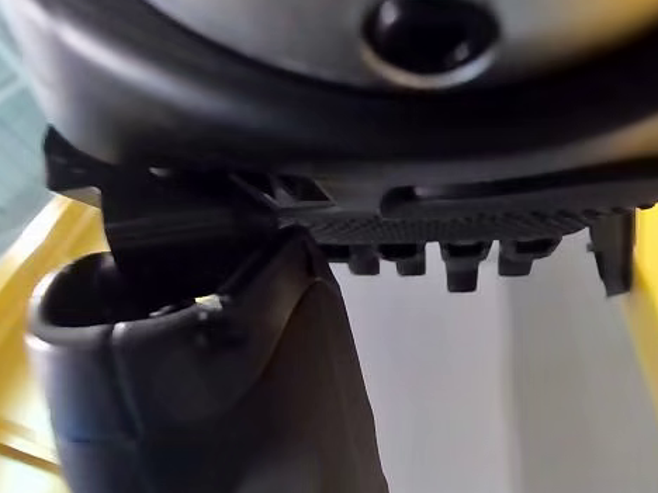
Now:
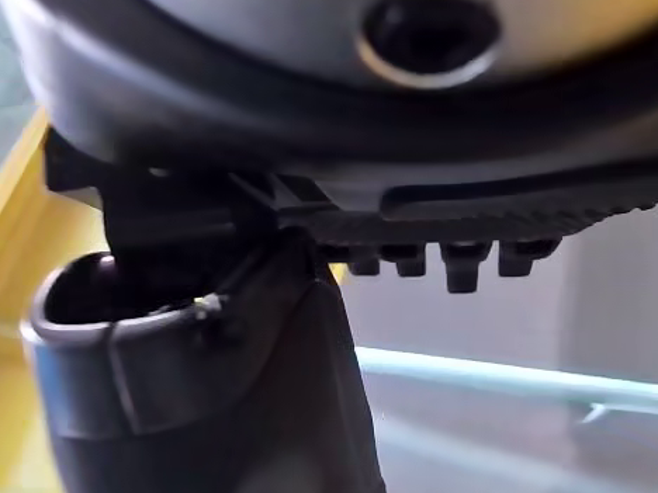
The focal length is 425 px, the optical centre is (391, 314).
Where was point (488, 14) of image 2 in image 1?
on the gripper
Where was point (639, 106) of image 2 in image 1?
on the gripper
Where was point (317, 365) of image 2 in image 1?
on the gripper
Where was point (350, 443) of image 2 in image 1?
on the gripper
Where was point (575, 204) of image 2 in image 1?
on the gripper
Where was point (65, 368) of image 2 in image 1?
on the gripper
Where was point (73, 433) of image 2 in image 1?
on the gripper
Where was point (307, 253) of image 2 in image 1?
on the gripper
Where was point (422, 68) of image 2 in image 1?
on the gripper
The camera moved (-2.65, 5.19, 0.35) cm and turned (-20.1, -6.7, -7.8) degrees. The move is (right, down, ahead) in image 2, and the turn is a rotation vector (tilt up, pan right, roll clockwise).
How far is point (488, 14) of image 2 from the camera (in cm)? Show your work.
Same point in image 1: it moves with the camera, so can't triangulate
Depth ≈ 4.3 cm
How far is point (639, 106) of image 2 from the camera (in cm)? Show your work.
Same point in image 1: it moves with the camera, so can't triangulate
Depth ≈ 5.0 cm
